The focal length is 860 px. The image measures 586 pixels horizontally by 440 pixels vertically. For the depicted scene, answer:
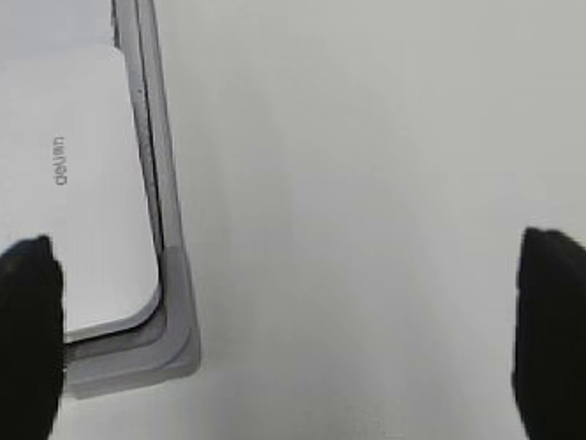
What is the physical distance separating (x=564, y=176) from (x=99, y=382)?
214 mm

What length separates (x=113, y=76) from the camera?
0.381 meters

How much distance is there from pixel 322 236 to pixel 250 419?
3.16 inches

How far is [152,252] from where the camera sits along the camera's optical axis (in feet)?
1.099

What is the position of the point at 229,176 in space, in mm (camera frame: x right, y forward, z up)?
(-28, 380, 19)

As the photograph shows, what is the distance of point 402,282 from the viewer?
357mm

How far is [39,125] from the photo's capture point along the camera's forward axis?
0.372 m

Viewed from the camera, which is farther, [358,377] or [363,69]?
[363,69]

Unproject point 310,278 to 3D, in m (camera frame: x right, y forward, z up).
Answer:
(0.007, 0.357, -0.024)

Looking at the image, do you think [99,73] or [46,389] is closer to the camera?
[46,389]

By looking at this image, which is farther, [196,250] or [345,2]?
[345,2]

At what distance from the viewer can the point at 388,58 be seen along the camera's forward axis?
415 mm

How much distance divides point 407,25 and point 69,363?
0.749 ft

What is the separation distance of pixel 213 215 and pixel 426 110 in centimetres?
11.2

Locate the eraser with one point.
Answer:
(67, 189)

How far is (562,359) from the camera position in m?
0.104

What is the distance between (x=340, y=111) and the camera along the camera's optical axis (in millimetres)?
399

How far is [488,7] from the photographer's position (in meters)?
0.433
